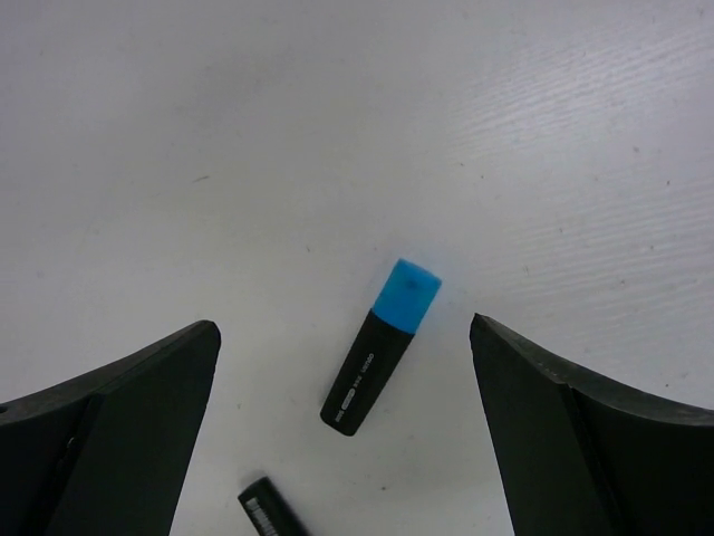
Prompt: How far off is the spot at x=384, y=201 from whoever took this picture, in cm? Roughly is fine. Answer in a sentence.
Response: The spot at x=384, y=201 lies at roughly 24 centimeters from the camera.

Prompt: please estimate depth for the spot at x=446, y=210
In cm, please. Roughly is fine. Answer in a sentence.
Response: The z-distance from the camera to the spot at x=446, y=210 is 23 centimeters.

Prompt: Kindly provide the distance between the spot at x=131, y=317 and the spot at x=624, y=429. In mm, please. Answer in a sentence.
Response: A straight line from the spot at x=131, y=317 to the spot at x=624, y=429 would be 300 millimeters long.

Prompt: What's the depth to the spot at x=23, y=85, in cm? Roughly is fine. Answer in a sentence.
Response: The range from the camera to the spot at x=23, y=85 is 30 centimeters.

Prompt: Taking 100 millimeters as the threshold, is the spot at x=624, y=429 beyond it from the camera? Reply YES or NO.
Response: NO

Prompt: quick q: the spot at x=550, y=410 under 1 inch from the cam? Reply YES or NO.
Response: NO

